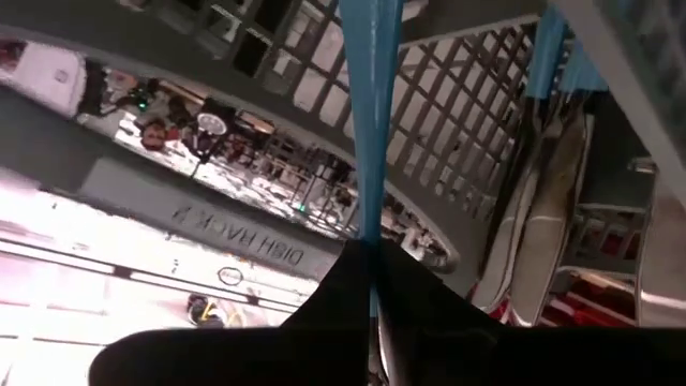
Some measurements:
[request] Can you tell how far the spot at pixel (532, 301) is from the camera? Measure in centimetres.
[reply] roughly 16.9 centimetres
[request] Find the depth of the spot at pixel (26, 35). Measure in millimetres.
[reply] roughly 83 millimetres
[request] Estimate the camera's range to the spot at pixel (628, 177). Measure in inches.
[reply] roughly 5.3 inches
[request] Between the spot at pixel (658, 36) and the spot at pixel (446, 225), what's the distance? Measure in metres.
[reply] roughly 0.120 metres
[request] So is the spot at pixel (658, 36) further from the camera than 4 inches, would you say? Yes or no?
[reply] no
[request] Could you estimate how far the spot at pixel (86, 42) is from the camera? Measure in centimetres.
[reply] roughly 8.8 centimetres
